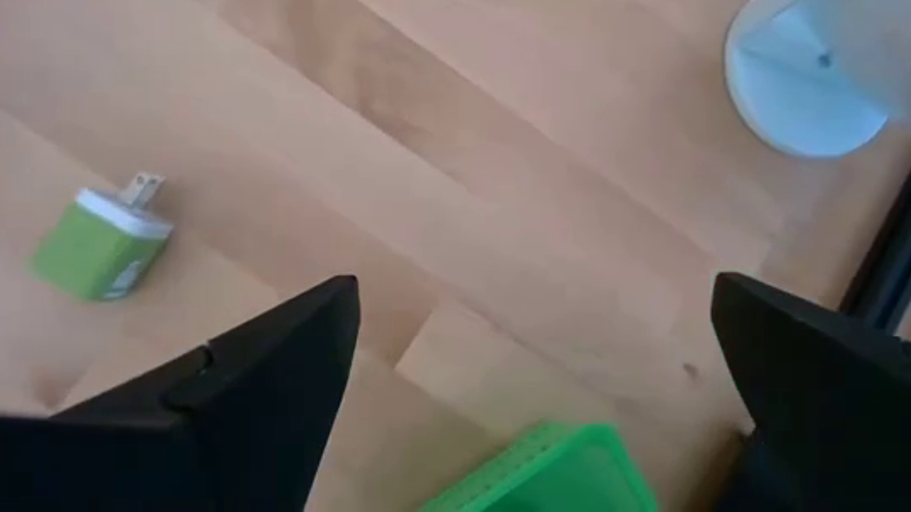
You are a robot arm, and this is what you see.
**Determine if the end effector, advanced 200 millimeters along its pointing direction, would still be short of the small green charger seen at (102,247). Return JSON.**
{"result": false}

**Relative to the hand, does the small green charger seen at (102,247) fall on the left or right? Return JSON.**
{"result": "left"}

